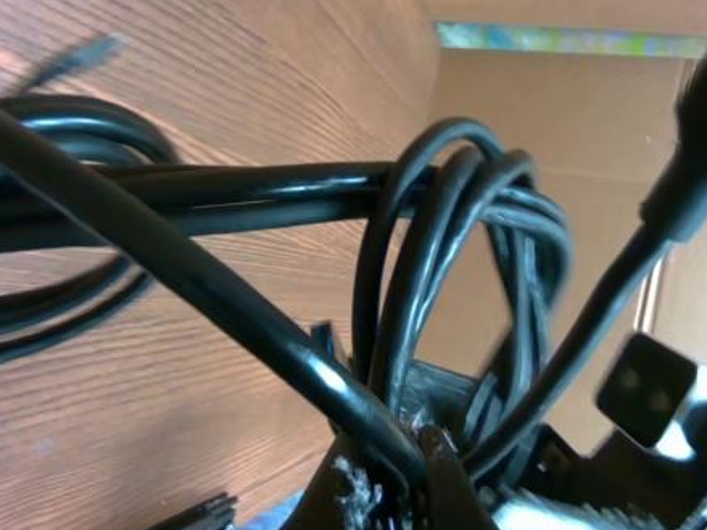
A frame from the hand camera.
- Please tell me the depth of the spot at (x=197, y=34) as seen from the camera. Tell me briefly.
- 45.5 cm, roughly.
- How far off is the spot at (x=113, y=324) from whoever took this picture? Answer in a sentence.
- I'd estimate 43.6 cm.
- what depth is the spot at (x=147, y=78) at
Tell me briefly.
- 42.0 cm, roughly.
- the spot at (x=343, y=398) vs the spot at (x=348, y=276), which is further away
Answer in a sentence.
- The spot at (x=348, y=276) is farther.
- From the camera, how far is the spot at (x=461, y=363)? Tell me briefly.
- Close to 91.4 cm.
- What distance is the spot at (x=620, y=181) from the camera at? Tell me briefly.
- Around 82.9 cm.
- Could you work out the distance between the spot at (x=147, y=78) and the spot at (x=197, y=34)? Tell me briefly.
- Around 6.7 cm.
